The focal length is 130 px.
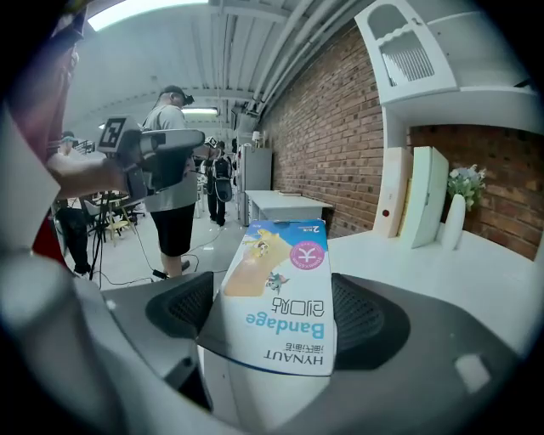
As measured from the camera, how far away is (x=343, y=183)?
0.922 metres

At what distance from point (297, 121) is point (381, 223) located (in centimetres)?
164.8

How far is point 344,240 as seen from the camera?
1.221ft

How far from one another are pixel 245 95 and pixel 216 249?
308.5 cm

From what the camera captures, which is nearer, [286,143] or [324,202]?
[324,202]

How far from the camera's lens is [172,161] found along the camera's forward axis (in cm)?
18.7

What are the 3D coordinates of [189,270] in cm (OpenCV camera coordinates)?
(-88.0, 59.9, 117.4)

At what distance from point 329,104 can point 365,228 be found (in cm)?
113.6

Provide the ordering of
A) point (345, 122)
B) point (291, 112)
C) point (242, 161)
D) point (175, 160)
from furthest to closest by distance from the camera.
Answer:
point (242, 161), point (291, 112), point (345, 122), point (175, 160)

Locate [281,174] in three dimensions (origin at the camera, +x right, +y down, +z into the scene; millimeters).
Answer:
(151, -653, 2047)

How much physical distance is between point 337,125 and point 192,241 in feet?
7.554

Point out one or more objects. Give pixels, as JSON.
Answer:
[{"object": "box", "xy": [285, 302]}]

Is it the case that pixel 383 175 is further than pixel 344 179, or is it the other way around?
pixel 344 179

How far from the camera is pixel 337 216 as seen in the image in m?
1.010

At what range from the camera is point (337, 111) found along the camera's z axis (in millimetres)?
849

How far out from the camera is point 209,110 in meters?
2.323

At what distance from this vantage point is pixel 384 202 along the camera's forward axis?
38.3cm

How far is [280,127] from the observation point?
2.003 m
